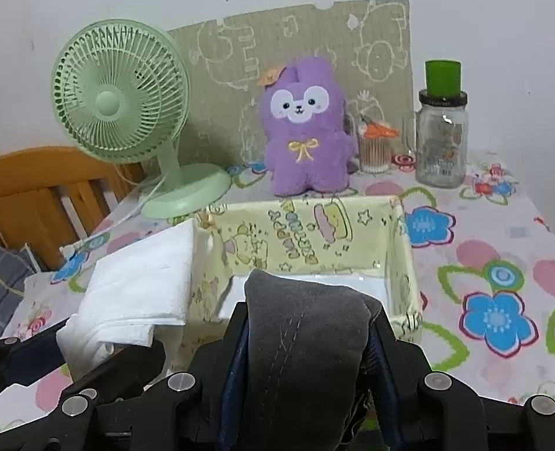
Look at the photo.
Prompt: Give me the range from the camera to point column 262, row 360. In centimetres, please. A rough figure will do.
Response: about 9 centimetres

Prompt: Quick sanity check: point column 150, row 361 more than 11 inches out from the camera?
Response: no

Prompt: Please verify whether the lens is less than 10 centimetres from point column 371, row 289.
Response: no

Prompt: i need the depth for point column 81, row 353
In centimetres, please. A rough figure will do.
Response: about 12 centimetres

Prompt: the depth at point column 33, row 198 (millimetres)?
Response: about 814 millimetres

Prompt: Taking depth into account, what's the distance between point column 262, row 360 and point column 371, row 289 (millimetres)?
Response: about 266 millimetres

